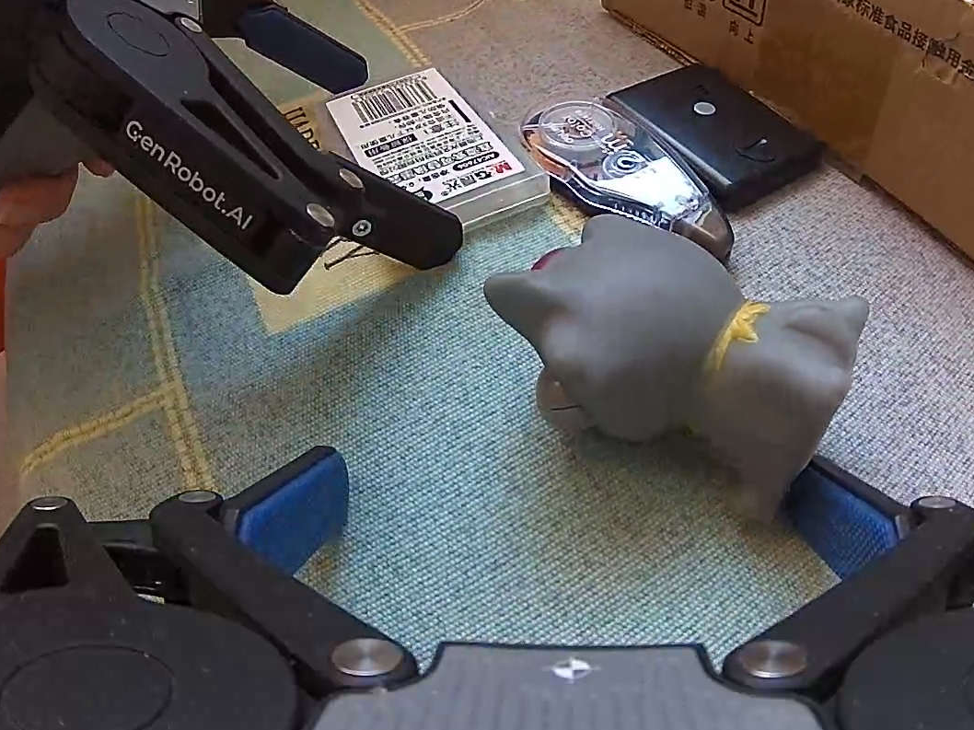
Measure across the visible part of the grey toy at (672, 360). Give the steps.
True size ≈ 7.1 cm
Endpoints: (486, 296), (832, 416)
Size in the image = √((832 - 486)² + (416 - 296)²) = 366 px
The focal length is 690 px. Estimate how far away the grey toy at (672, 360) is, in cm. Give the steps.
Distance = focal length · true size / size in the image = 690 · 7.1 / 366 = 13.4 cm
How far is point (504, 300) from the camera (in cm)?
13.5
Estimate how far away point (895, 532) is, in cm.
9.0
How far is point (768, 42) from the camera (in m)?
0.230
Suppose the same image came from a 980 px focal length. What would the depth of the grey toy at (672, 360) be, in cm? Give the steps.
Distance = focal length · true size / size in the image = 980 · 7.1 / 366 = 19.0 cm
